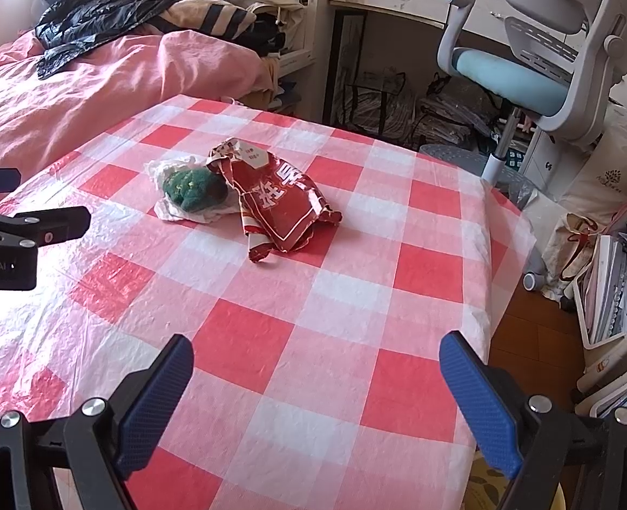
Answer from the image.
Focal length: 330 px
<question>Give the 3D distance separating the spot at (357, 80) and the spot at (307, 223).</question>
<answer>Around 1173mm.</answer>
<question>Tell me which of the spot at (307, 223) and the spot at (531, 114) sits nearer to the lens.</question>
<answer>The spot at (307, 223).</answer>
<question>What's the range from the camera to the spot at (314, 366)?</question>
<answer>Around 170mm.</answer>
